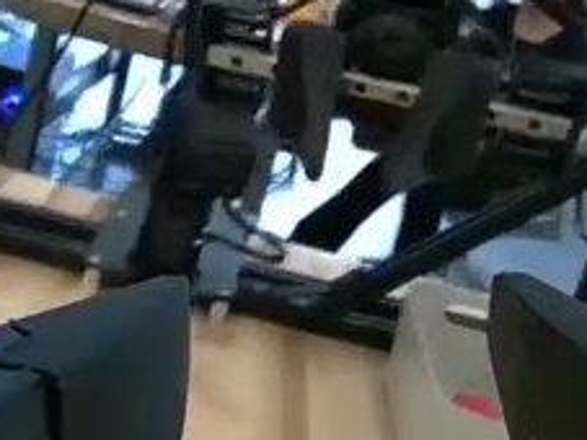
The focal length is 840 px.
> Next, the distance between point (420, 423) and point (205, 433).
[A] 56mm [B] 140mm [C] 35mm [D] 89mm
B
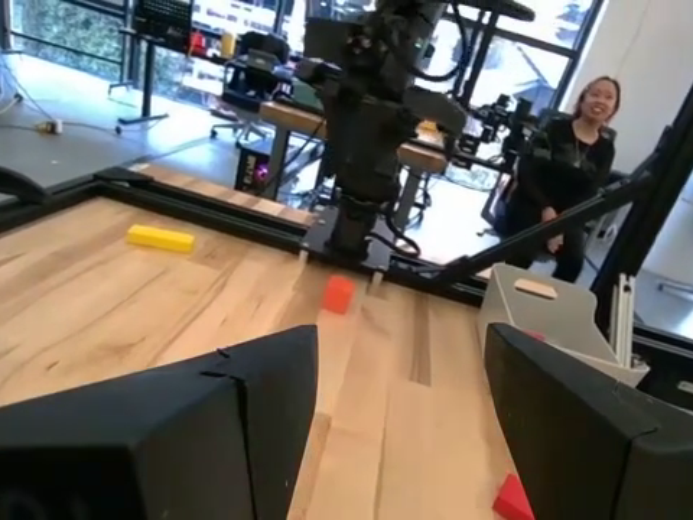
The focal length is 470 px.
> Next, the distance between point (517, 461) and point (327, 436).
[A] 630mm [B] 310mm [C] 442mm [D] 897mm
B
